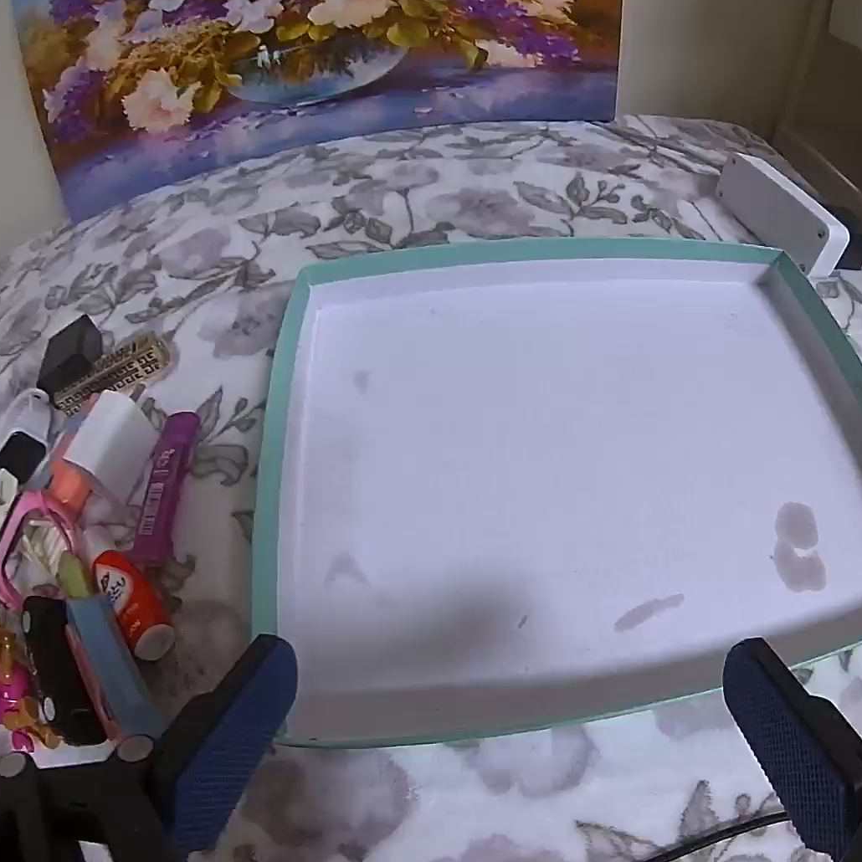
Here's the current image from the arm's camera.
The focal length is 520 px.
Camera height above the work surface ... 19 centimetres
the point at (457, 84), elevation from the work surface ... 4 centimetres
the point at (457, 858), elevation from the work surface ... 0 centimetres
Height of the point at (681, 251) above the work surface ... 2 centimetres
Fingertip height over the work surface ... 6 centimetres
